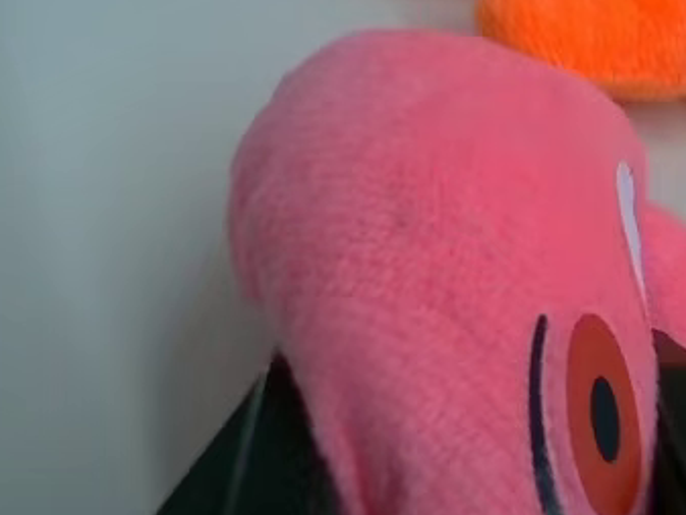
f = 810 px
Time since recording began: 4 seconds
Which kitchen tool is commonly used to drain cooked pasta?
A colander
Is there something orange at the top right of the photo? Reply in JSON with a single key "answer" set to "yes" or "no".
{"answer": "yes"}
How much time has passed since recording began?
4 seconds have passed since recording began.
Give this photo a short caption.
Pink plush toy up close
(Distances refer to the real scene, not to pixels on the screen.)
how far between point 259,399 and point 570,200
roughly 1.4in
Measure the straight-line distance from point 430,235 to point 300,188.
roughly 0.5in
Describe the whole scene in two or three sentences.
A soft pink plush toy fills much of the view, with a reddish oval with a dark centre on its side. Dark gripper parts show at the lower edge, and a fuzzy orange object sits in the top right corner. The background is a plain, pale grey surface.
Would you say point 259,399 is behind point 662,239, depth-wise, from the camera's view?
no
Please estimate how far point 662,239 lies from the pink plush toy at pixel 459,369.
roughly 2.5in
